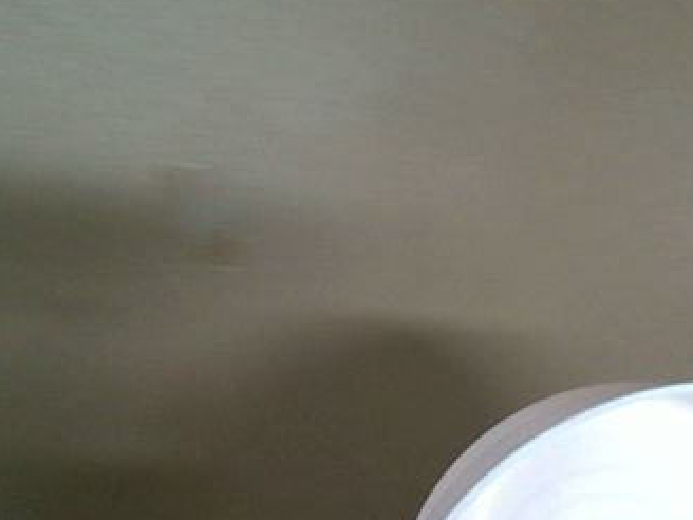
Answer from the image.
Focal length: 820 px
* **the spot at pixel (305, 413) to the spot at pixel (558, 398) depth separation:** 9.6 cm
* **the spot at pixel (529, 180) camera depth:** 26.9 cm
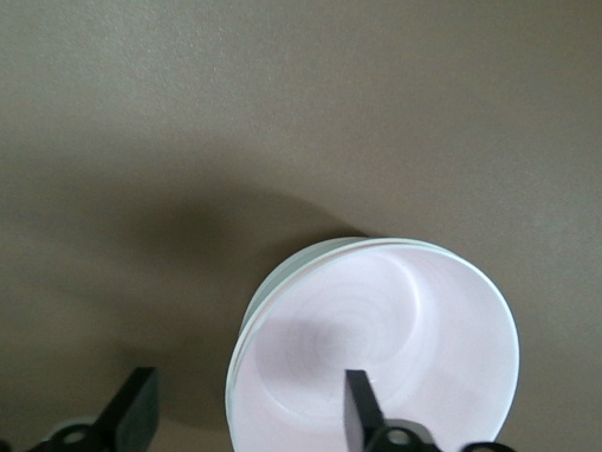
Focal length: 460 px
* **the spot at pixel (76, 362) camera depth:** 19.4 cm
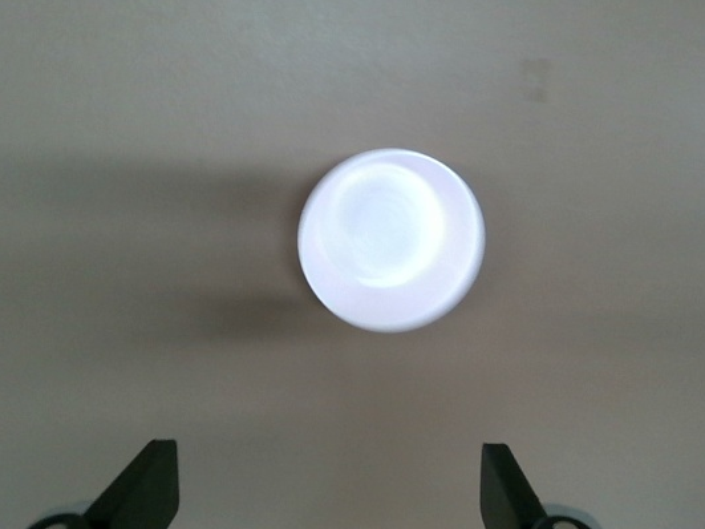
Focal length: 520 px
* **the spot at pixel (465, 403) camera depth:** 42.7 cm
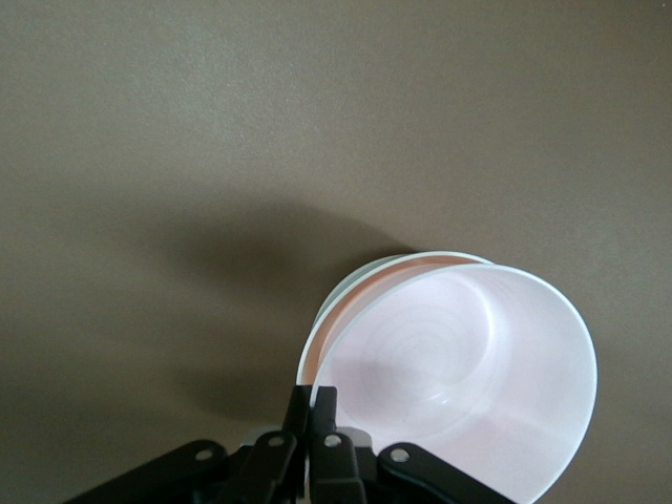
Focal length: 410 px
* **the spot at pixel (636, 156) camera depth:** 22.2 cm
